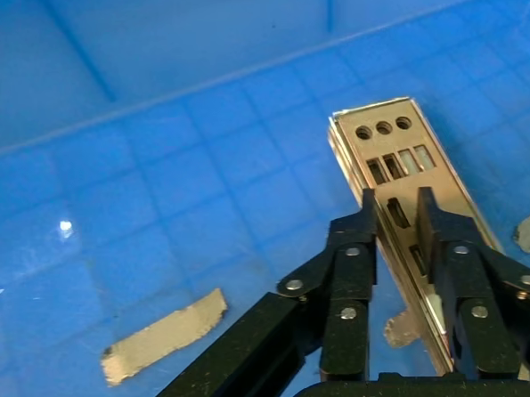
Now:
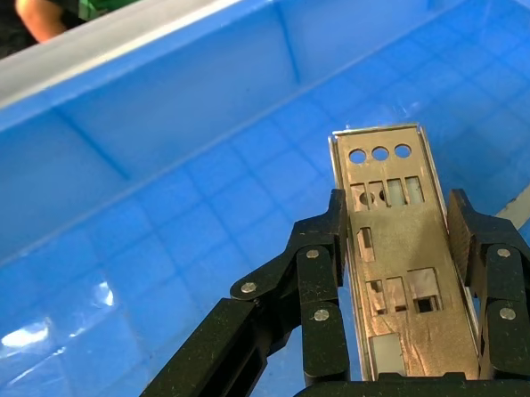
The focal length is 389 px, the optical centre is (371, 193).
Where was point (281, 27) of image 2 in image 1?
out of view
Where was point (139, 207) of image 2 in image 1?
[122, 139]
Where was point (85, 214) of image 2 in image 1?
[53, 135]
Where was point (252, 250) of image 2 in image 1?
[251, 211]
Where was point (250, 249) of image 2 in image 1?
[249, 210]
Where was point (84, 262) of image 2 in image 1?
[44, 190]
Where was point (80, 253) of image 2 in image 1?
[41, 179]
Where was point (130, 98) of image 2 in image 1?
[135, 3]
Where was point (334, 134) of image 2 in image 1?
moved
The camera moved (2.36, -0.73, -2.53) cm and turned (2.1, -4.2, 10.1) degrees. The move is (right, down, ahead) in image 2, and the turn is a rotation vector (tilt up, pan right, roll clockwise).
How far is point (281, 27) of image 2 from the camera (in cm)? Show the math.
In image 1: out of view, so can't triangulate
Depth by eye ≈ 21.5 cm
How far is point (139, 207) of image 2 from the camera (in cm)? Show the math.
In image 1: (122, 139)
Lens distortion: small
Without the rotation = (122, 139) rotated by (-2.1, 4.2, -10.1) degrees = (157, 195)
Parallax in x = 157 − 139 = 18 px
Pixels from centre = 157 − 371 = -214 px
Depth = (focal length × move right − pixels from centre × move ahead) / parallax = (389 × 2.36 − (-214) × (-2.53)) / 18 = (918.04 − 541.42) / 18 = 376.62 / 18 = 20.9 cm
